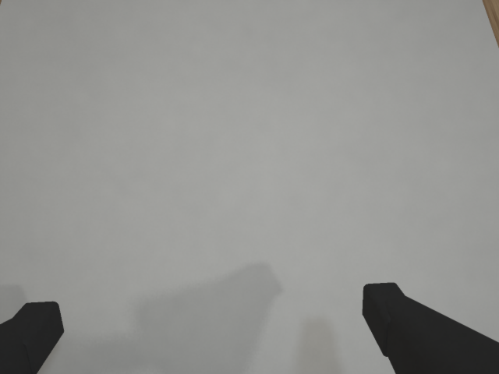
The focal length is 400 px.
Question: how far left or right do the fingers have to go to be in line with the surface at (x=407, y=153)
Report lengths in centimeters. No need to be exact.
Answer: right 8cm

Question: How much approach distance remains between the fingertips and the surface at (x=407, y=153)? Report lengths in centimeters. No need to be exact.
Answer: 8cm

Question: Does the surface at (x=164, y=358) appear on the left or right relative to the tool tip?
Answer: left

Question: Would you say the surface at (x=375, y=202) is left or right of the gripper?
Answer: right

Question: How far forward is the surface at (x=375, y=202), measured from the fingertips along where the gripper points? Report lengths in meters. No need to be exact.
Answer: 0.06m

